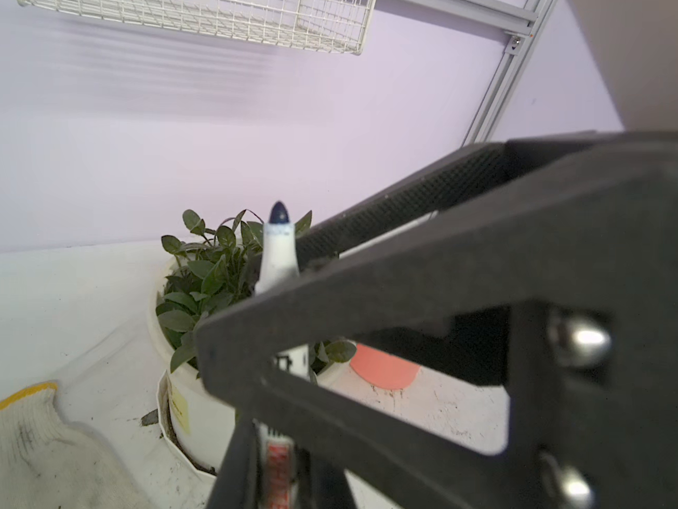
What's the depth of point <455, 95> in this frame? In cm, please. Around 65.9cm.
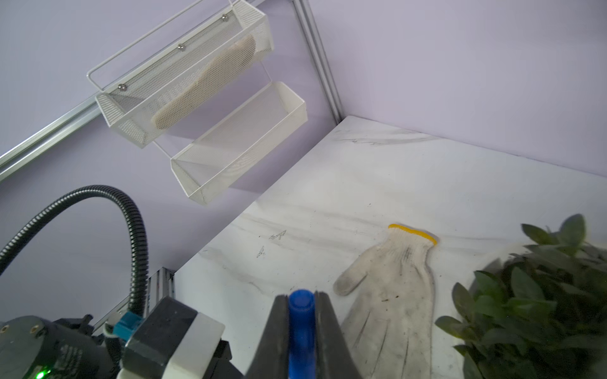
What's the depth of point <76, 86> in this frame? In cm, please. Around 40.7cm.
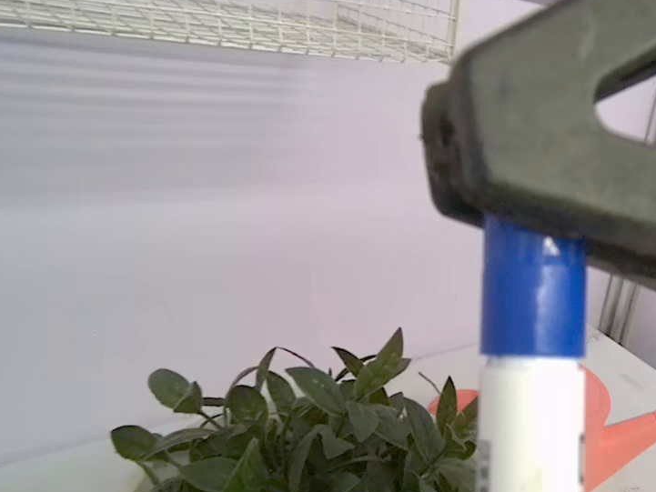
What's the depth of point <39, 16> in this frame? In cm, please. Around 42.0cm.
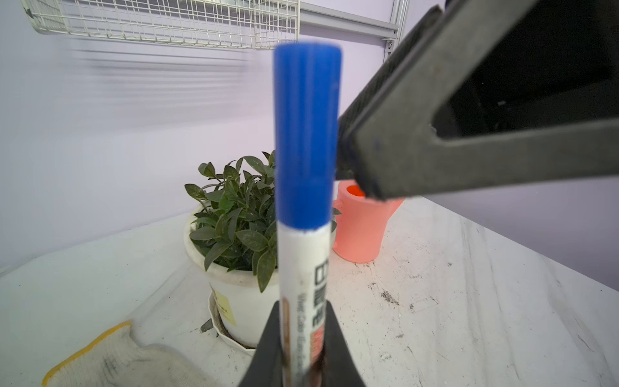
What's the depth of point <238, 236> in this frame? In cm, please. Around 16.1cm.
